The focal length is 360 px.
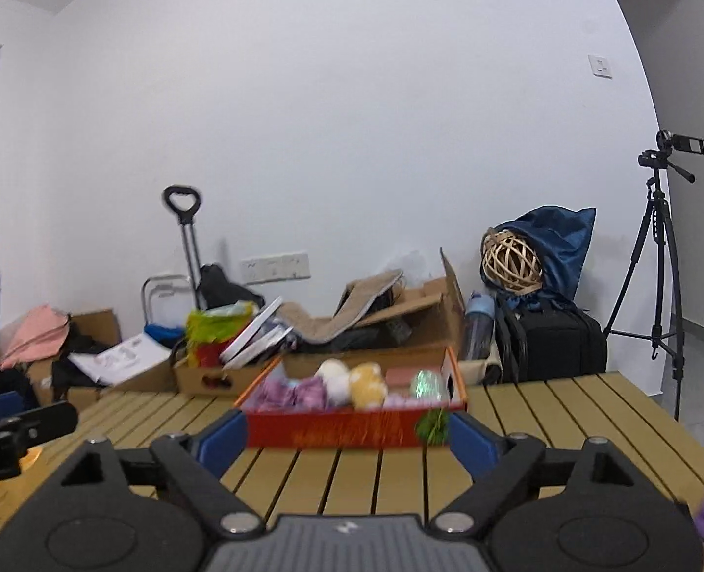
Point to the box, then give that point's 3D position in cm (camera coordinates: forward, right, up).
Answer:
(338, 432), at (46.1, -1.8, -19.6)

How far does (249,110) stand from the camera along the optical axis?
1202 millimetres

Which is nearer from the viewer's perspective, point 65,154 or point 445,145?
point 445,145

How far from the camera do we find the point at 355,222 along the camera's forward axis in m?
1.206

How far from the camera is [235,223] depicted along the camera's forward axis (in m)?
1.281

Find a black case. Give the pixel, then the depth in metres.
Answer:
(554, 344), 0.757 metres

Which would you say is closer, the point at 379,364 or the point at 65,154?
the point at 379,364

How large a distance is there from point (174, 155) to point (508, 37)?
1.342 m

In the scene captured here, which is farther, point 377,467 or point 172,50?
point 172,50

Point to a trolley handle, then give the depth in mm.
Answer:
(184, 221), 1038 mm

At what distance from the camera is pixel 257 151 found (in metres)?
1.225

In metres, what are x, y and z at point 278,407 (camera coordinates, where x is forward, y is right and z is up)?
(0.516, -0.110, -0.180)

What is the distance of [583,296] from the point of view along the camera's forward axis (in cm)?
109.2

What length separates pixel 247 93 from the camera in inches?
47.02

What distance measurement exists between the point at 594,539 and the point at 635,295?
1.410 meters

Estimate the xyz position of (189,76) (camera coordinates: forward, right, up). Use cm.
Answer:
(121.4, -65.1, 88.4)

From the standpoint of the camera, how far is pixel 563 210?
0.911 meters

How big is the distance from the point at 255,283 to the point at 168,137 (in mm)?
724

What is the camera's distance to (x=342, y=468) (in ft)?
1.411

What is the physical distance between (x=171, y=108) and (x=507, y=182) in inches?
51.53
